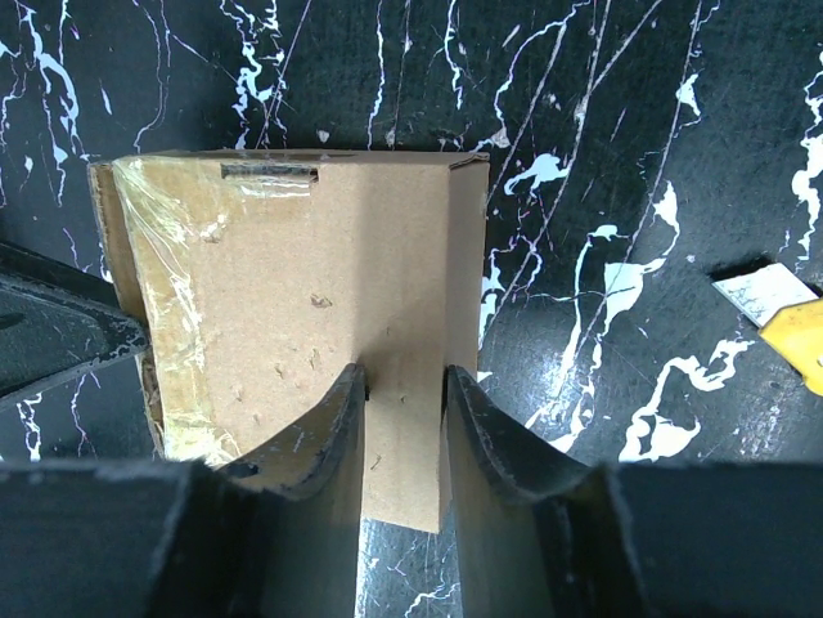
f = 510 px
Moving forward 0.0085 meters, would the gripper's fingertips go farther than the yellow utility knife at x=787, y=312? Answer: no
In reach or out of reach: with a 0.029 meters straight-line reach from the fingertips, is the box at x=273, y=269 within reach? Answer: no
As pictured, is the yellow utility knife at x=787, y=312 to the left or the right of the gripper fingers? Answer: right
